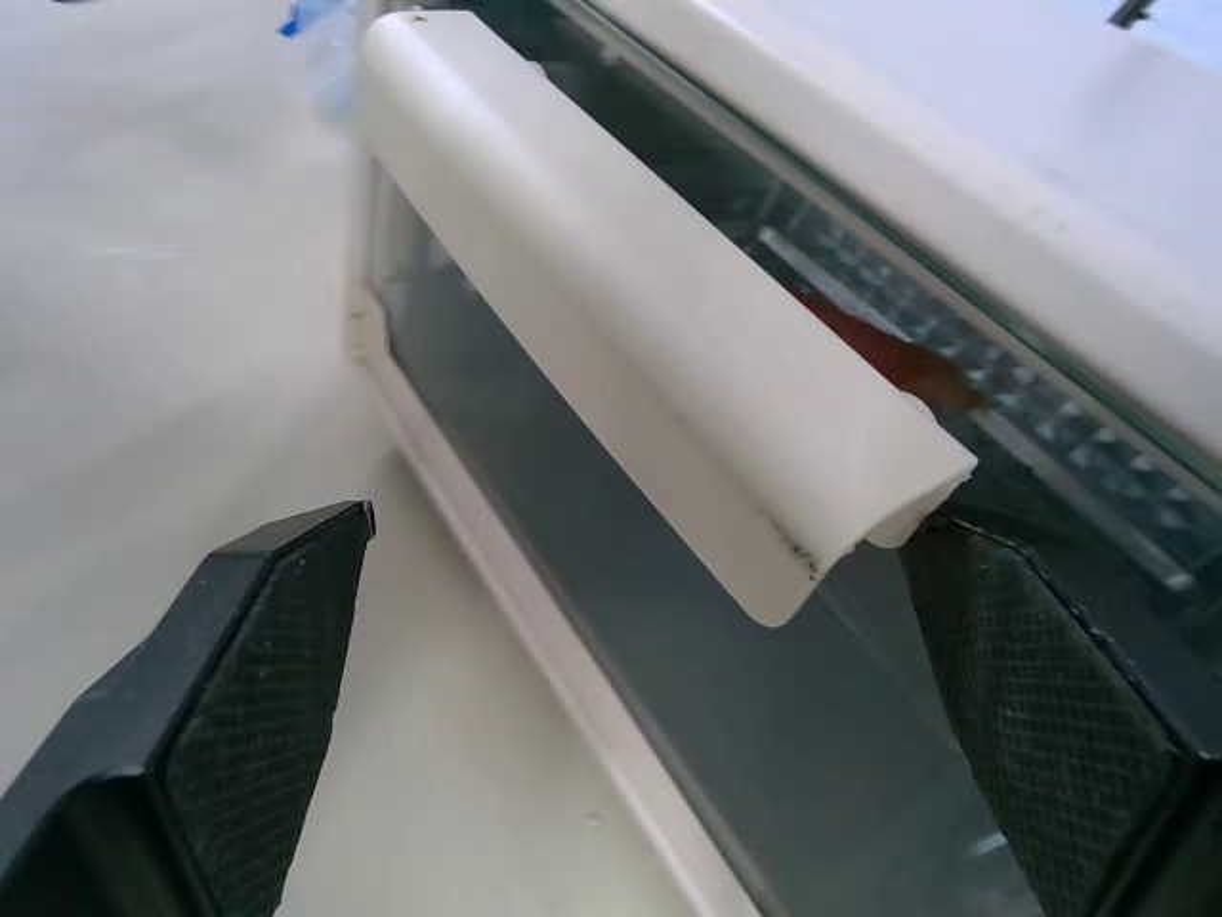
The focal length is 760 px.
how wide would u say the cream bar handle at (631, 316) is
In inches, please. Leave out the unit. 1.2
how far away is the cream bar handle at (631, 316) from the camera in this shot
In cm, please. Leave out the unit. 9.2
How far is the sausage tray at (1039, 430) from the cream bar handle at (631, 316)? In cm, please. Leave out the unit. 5.1
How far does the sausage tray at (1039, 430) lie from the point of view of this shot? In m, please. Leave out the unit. 0.091
